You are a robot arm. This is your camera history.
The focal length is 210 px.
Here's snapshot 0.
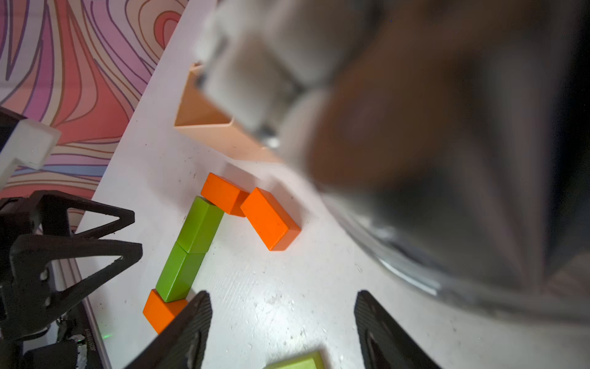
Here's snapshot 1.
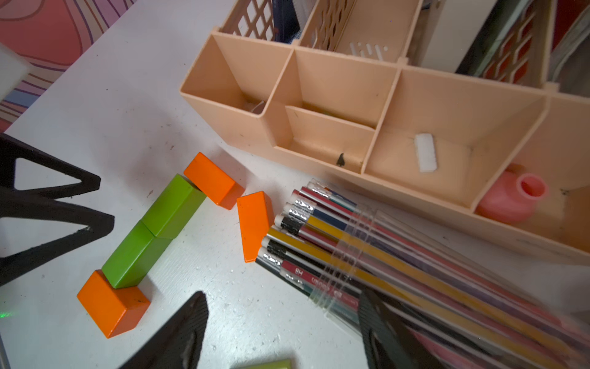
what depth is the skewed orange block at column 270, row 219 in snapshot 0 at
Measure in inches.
8

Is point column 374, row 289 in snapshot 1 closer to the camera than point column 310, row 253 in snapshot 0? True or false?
True

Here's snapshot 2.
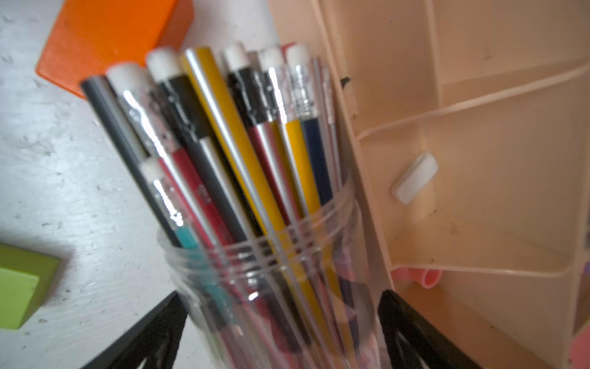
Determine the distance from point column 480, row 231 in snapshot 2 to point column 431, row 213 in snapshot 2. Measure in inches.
1

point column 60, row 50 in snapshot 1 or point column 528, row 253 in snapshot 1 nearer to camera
point column 528, row 253 in snapshot 1

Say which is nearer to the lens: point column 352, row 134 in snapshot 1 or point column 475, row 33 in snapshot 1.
point column 475, row 33 in snapshot 1

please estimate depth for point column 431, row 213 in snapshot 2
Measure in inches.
6

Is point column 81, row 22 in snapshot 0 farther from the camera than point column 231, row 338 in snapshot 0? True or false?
True

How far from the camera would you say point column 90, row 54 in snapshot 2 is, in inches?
3

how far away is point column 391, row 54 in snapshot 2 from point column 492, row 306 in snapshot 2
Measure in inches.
7

